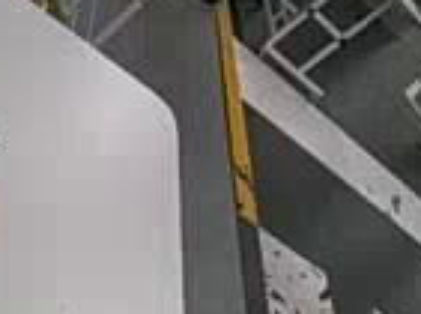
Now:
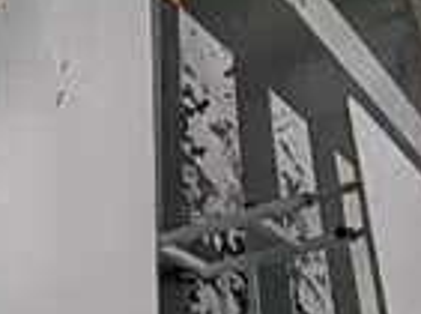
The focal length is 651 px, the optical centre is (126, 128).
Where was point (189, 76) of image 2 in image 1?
[278, 302]
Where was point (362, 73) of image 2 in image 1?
out of view
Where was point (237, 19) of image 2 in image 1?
[325, 234]
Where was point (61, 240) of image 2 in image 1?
out of view
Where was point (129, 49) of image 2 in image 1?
[150, 304]
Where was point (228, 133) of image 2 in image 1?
out of view
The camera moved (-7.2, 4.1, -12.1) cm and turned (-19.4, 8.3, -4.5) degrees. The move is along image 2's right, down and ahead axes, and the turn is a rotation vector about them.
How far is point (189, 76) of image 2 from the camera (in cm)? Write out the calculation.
Match in image 1: (278, 302)
Lens distortion: small
With the camera's turn undone = (278, 302) rotated by (19.4, -8.3, 4.5) degrees = (172, 83)
Shift in x = 172 − 189 = -17 px
Pixels from centre = 172 − 126 = 46 px
Depth = (focal length × move right − pixels from centre × move ahead) / shift = (651 × (-7.2) − 46 × (-12.1)) / (-17) = (-4687.2 − (-556.6)) / (-17) = -4130.6 / (-17) = 243.0 cm
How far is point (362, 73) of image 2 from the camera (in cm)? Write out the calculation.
Match in image 1: out of view, so can't triangulate
Depth by eye ≈ 446.2 cm
